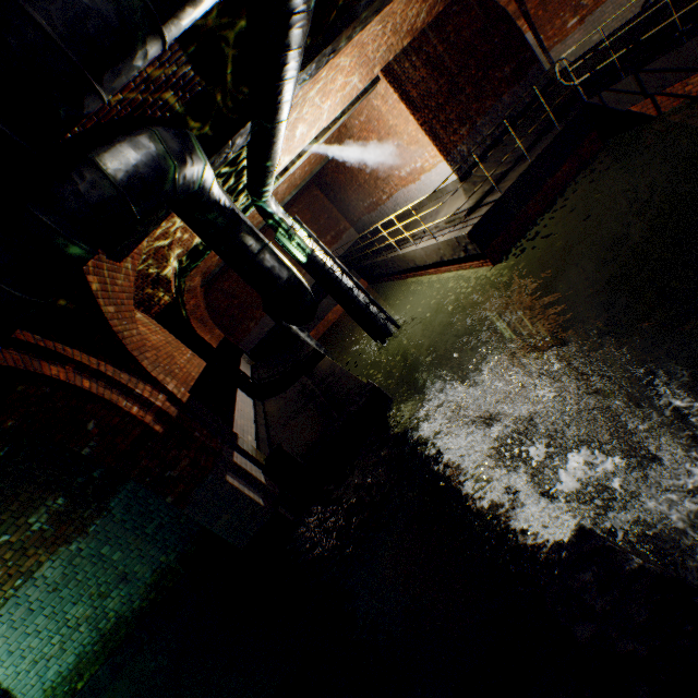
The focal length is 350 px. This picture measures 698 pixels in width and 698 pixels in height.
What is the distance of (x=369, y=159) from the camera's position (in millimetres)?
13750

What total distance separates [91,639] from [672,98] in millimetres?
15490

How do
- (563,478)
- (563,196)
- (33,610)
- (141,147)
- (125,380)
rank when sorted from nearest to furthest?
(141,147) < (125,380) < (33,610) < (563,478) < (563,196)

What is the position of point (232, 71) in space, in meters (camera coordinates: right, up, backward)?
(-1.37, 3.27, -4.12)

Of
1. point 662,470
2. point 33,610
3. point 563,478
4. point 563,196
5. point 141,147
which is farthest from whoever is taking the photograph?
point 563,196

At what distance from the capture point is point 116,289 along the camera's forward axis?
4.87m

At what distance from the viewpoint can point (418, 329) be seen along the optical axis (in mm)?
18047

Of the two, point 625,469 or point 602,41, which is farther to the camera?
point 602,41

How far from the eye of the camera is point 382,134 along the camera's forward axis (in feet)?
39.4

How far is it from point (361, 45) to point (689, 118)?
309 inches

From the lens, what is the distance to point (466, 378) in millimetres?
13266

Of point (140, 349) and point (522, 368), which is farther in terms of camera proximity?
point (522, 368)

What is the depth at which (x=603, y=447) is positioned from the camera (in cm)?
794

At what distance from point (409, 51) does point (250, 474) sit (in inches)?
476

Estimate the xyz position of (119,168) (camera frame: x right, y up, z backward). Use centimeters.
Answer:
(-159, 125, -241)

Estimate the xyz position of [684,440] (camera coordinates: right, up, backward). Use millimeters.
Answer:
(6839, -1857, -7117)

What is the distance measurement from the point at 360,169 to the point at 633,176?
941 cm

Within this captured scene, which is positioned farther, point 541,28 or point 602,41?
point 541,28

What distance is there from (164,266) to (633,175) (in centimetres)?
1297

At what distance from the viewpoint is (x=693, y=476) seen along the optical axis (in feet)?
21.4

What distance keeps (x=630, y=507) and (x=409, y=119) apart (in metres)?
11.3

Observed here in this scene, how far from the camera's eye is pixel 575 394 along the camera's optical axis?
9094mm

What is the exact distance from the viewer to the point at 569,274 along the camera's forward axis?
32.9ft
